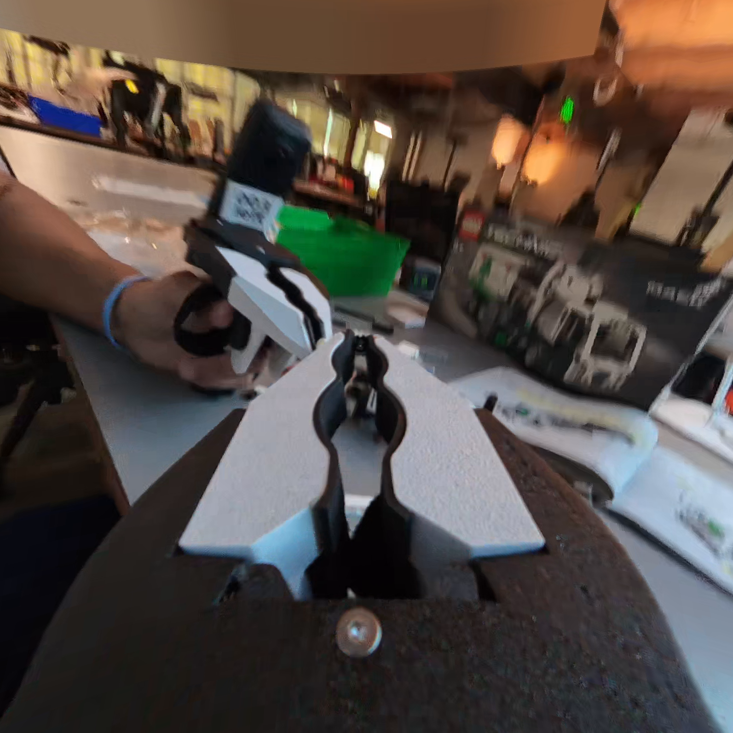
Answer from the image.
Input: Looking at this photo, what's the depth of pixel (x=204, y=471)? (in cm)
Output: Roughly 7.7 centimetres
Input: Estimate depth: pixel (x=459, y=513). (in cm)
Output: Roughly 6.9 centimetres
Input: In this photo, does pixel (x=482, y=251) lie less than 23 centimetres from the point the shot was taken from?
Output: Nope
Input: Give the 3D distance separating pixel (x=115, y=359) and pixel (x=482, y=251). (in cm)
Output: Roughly 50.1 centimetres
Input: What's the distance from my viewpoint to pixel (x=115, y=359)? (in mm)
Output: Roughly 314 millimetres
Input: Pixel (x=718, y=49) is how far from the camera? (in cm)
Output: Roughly 454.3 centimetres
